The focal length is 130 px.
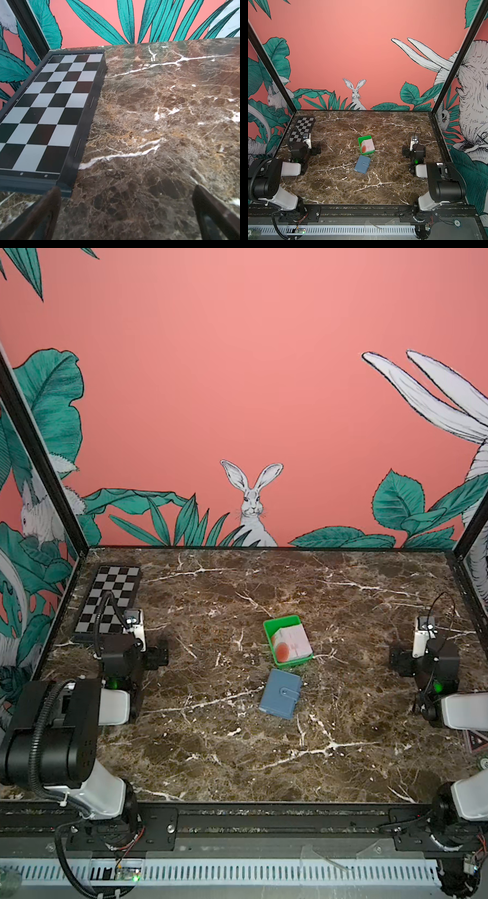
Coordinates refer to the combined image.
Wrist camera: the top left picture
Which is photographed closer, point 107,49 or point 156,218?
point 156,218

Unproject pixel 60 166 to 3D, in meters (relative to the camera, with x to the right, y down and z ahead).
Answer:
(-0.062, 0.045, 0.144)

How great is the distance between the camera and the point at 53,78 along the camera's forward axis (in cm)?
23.6

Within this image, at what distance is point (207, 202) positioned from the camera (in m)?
0.08

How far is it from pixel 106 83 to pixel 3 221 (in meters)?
0.23

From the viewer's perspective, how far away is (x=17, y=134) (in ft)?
0.57

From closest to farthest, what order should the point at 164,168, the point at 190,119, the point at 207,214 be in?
the point at 207,214, the point at 164,168, the point at 190,119

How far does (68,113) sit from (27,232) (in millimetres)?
133

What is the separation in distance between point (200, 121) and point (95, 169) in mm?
161

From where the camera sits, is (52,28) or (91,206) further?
(52,28)

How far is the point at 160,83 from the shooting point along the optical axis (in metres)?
0.25

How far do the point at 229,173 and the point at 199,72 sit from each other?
183 millimetres

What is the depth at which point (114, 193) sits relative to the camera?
154 mm

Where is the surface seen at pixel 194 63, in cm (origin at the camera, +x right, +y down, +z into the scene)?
(15.8, -11.2, 27.5)

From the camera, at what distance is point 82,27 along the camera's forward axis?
36.8 centimetres

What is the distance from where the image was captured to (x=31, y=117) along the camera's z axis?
0.19 meters

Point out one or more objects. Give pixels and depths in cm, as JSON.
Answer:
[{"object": "chessboard", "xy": [36, 116], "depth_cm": 18.8}]

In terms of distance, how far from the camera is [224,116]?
0.19 metres
